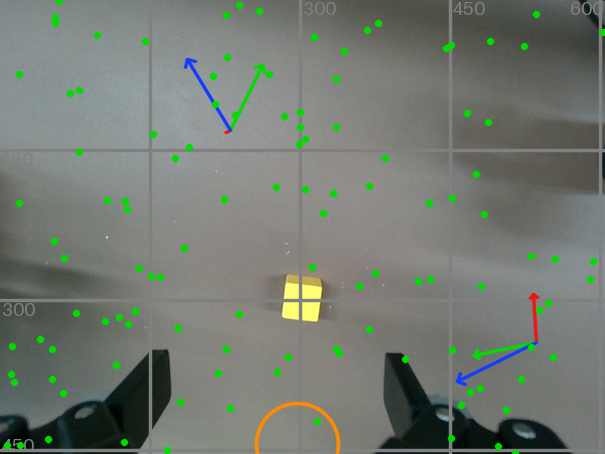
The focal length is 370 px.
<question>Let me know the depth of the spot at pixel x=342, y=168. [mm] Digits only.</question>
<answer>521</answer>
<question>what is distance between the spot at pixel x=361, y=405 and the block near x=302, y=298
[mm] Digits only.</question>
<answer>215</answer>
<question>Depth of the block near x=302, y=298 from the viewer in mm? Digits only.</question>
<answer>499</answer>
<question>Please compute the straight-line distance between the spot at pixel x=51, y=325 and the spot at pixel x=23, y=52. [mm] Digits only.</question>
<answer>401</answer>
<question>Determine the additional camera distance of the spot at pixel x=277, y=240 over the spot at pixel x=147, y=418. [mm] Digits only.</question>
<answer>408</answer>
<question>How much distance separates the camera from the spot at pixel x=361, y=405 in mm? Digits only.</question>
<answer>569</answer>
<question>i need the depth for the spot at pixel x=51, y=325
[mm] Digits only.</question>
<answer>562</answer>
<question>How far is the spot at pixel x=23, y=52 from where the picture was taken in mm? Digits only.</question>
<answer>510</answer>
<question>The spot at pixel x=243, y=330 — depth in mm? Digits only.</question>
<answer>556</answer>
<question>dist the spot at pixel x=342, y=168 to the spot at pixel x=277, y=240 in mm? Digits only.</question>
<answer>141</answer>
